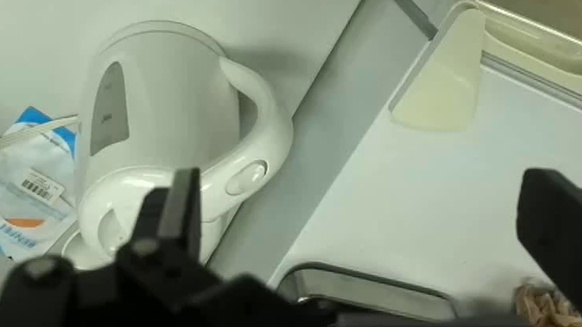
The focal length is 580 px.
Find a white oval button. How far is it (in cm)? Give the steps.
Location: (245, 179)
Opposite edges: (228, 192), (266, 164)
Size in pixels = √((266 − 228)² + (192 − 164)²) = 47 px
Real size ≈ 3.5 cm
Depth = focal length × real size / size in pixels = 580 × 3.5 / 47 = 43.2 cm
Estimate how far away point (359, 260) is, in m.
0.58
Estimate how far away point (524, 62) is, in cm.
47.9
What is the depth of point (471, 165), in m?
0.53
